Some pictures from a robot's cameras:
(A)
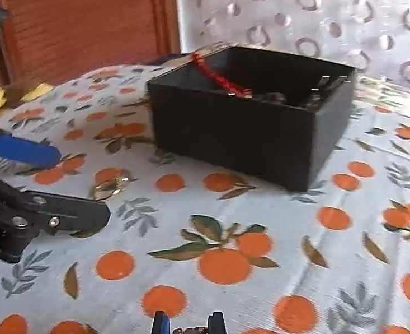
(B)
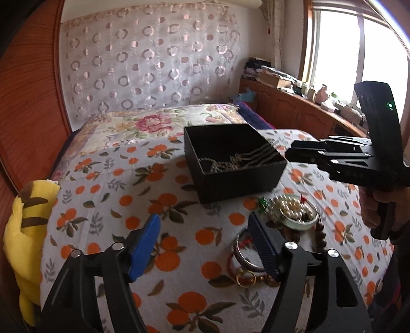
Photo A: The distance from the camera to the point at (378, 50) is 1.81 meters.
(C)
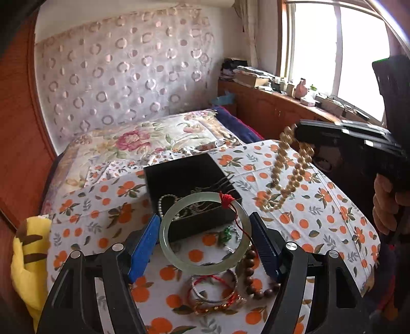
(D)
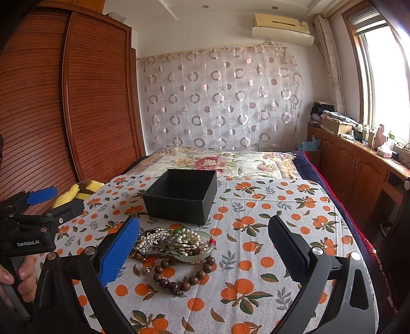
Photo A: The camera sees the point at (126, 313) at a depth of 0.15 meters.
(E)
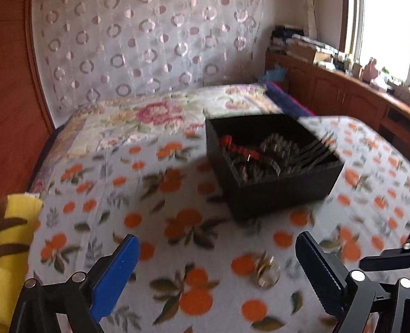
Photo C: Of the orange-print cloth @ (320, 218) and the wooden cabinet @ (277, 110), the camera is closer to the orange-print cloth.
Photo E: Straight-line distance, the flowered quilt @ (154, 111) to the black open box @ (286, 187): 1.03 meters.
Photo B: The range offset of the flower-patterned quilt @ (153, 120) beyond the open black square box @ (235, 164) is 0.80 meters.
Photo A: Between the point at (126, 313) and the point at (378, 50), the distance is 2.13 meters.
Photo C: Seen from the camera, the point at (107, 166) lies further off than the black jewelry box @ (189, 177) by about 0.47 meters.
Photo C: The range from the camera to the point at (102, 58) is 1.15 meters.
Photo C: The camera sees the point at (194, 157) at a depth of 0.30 meters.
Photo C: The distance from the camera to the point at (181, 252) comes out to 0.21 meters.
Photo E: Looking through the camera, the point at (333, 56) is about 1.36 meters away.
